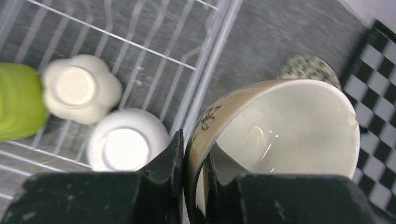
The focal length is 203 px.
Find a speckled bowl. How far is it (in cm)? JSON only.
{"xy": [308, 68], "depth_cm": 33.6}
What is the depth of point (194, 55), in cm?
34.2
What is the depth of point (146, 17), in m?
0.331
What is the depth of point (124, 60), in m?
0.322
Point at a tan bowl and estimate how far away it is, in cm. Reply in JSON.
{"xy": [289, 126], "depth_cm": 15.8}
